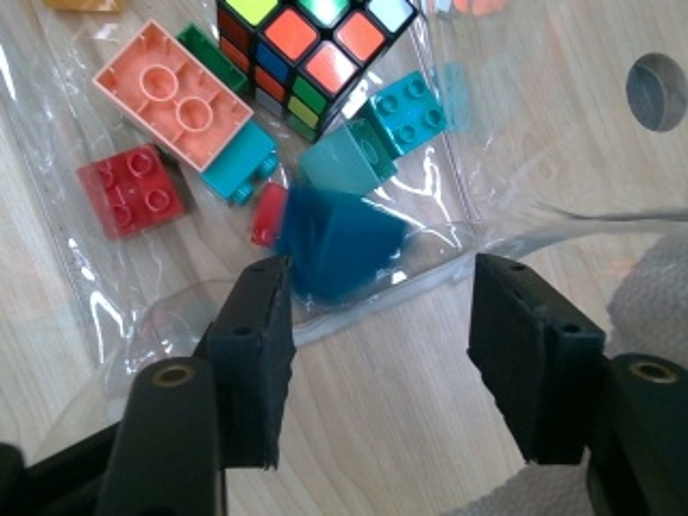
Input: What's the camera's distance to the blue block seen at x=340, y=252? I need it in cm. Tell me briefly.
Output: The distance between the lens and the blue block seen at x=340, y=252 is 20.7 cm.
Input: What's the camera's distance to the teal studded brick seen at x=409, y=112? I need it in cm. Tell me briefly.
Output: The distance between the lens and the teal studded brick seen at x=409, y=112 is 22.5 cm.
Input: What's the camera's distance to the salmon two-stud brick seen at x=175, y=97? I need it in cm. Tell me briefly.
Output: The distance between the lens and the salmon two-stud brick seen at x=175, y=97 is 17.4 cm.
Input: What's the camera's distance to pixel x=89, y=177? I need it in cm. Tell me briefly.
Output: The distance between the lens and pixel x=89, y=177 is 19.0 cm.
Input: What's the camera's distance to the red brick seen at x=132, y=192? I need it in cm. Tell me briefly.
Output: The distance between the lens and the red brick seen at x=132, y=192 is 19.3 cm.
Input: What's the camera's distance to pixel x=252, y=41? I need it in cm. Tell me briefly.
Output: The distance between the lens and pixel x=252, y=41 is 17.4 cm.
